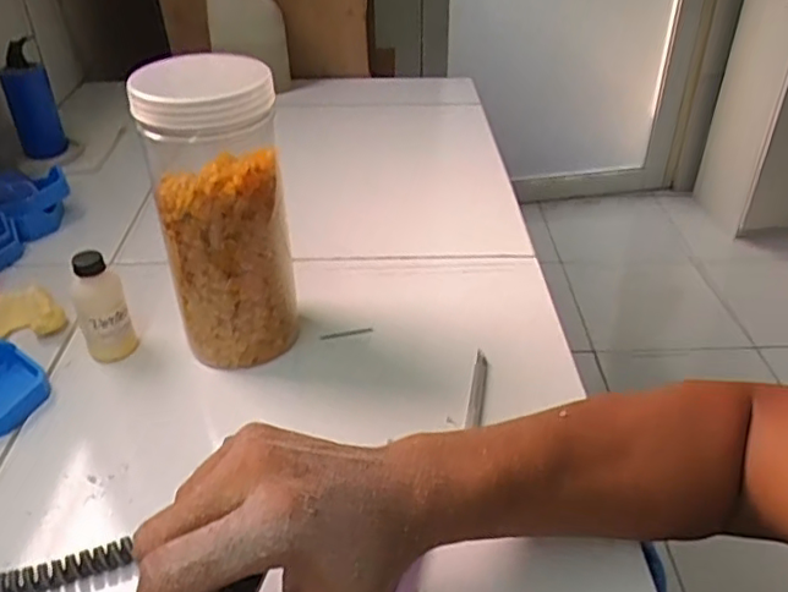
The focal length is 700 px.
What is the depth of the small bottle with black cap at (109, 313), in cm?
52.4
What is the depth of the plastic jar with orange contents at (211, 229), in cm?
50.1
